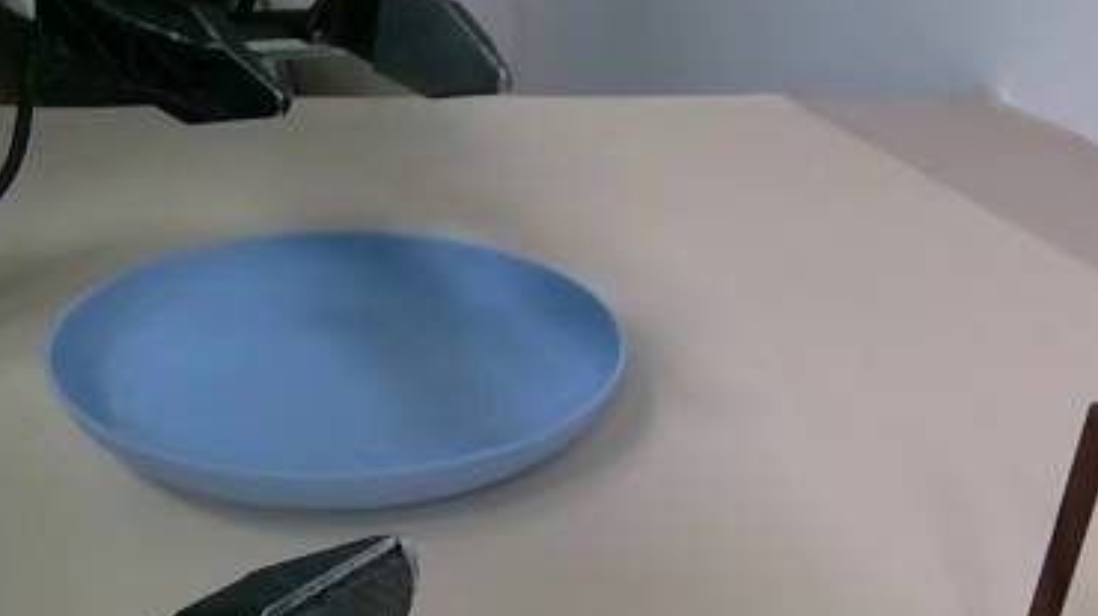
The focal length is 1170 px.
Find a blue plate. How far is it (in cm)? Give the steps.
Position in the image: (281, 370)
Edge pixels: (49, 370), (623, 370)
Size in the image = 623 − 49 = 574 px
Real size ≈ 18.1 cm
Depth = focal length × real size / size in the image = 1170 × 18.1 / 574 = 36.9 cm
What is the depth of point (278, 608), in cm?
7.7
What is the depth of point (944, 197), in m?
0.69
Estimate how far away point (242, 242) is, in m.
0.46
